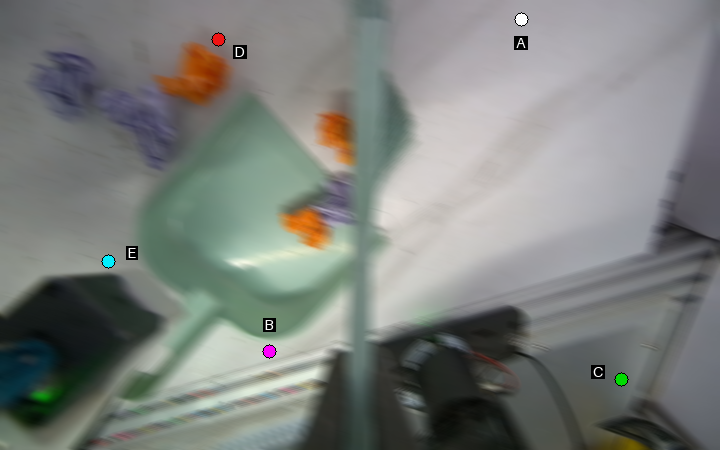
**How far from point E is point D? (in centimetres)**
18.1 centimeters

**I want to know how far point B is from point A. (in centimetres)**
33.0 centimeters

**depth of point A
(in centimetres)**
16.6 centimeters

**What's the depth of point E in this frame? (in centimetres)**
20.0 centimeters

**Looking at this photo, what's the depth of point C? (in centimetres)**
34.5 centimeters

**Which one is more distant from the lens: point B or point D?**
Point B

